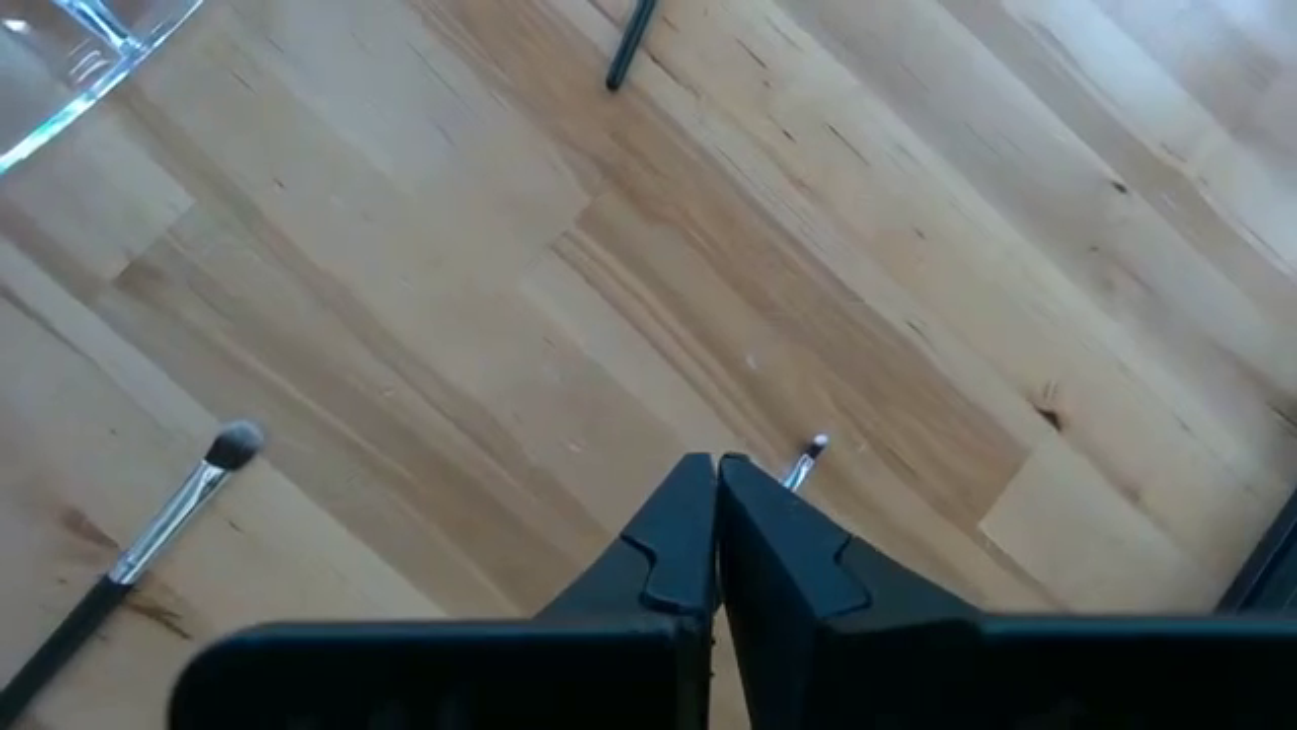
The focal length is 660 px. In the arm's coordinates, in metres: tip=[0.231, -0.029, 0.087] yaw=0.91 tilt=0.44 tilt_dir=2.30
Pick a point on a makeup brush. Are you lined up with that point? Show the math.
Makeup brush: pixel (240, 439)
Going straight down, the gripper lands at: (667, 448)
Error right in the image: about -0.129 m
Error up in the image: about 0.003 m
Image right, in the arm's axes = (cos(yaw), sin(yaw)) = (cos(0.91), sin(0.91)) = (0.614, 0.790)
Image up, in the arm's axes = (-sin(yaw), cos(yaw)) = (-0.790, 0.614)
Move = error right * image right + error up * image up = -0.129 * (0.614, 0.790) + 0.003 * (-0.790, 0.614) = (-0.082, -0.100) m
Goal = tip + move = (0.231, -0.029) + (-0.082, -0.100) = (0.149, -0.129) m
Distance to move = sqrt((-0.082)^2 + (-0.100)^2) = 0.129 m
Lined up (within 0.02 m)? 0.129 >= 0.02, so no
